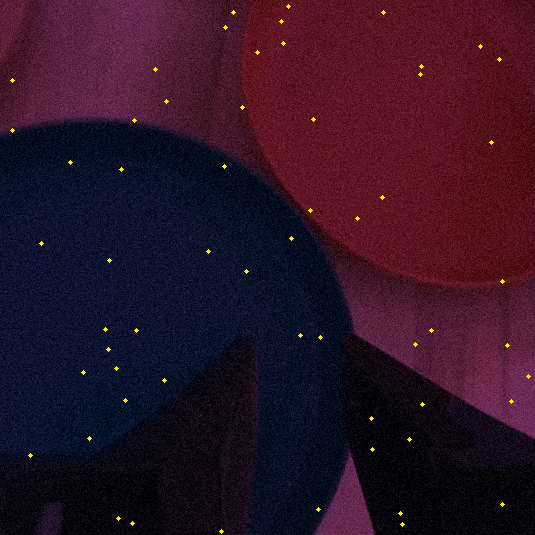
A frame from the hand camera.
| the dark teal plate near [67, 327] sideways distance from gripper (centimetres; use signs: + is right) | -8.7 |
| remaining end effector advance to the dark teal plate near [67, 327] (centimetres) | 8.0 |
